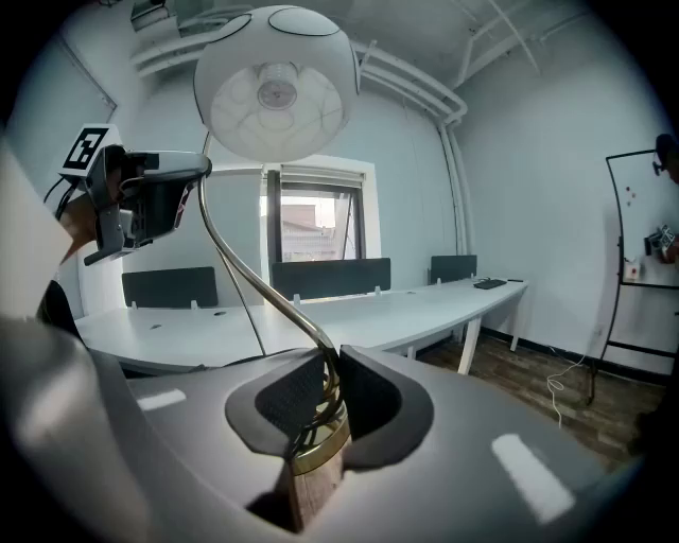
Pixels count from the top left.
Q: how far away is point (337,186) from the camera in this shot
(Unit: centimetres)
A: That's 130.8 centimetres.
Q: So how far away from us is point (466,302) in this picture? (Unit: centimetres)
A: Approximately 74.7 centimetres.
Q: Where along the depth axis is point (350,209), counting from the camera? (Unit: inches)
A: That's 57.3 inches.
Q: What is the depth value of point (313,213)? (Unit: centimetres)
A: It's about 131.6 centimetres away.
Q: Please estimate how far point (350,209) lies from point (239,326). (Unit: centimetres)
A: It comes to 129.4 centimetres.
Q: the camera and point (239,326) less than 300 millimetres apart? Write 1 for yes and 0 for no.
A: 0
